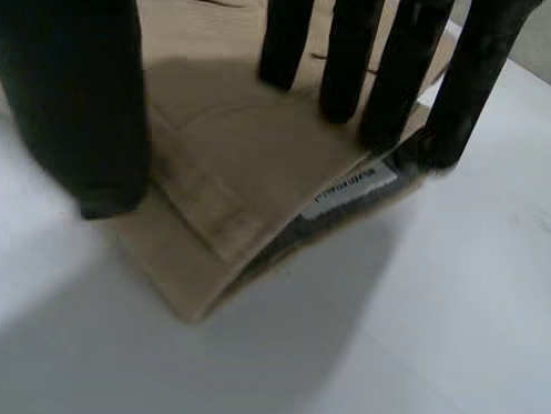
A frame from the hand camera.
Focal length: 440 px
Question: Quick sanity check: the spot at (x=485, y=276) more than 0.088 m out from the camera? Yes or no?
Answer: Yes

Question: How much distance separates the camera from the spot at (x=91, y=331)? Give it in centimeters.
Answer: That's 11.5 cm.

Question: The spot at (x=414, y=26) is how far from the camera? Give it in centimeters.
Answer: It's roughly 11.9 cm from the lens.

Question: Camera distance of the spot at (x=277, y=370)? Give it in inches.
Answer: It's about 5.0 in away.

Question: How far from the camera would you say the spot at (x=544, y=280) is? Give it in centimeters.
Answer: Looks like 21.3 cm.

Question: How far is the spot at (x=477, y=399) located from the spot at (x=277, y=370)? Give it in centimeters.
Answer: Close to 7.4 cm.

